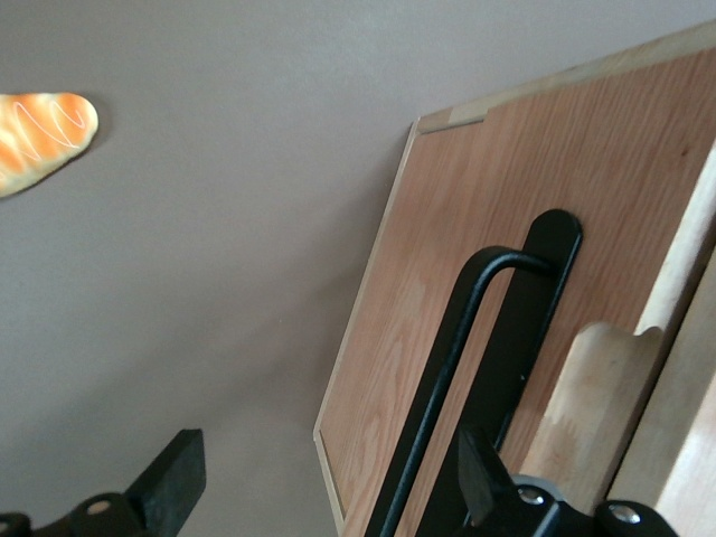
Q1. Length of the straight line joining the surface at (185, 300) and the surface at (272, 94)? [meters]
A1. Measured in 3D, the distance from the surface at (185, 300) to the surface at (272, 94) is 0.199 m.

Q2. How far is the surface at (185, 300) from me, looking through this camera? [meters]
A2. From where the picture was taken, the surface at (185, 300) is about 0.394 m away.

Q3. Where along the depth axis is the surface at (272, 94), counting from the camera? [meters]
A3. The image puts the surface at (272, 94) at a depth of 0.375 m.

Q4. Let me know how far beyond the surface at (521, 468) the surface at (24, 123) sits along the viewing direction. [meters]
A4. In this image, the surface at (24, 123) is behind the surface at (521, 468) by roughly 0.143 m.

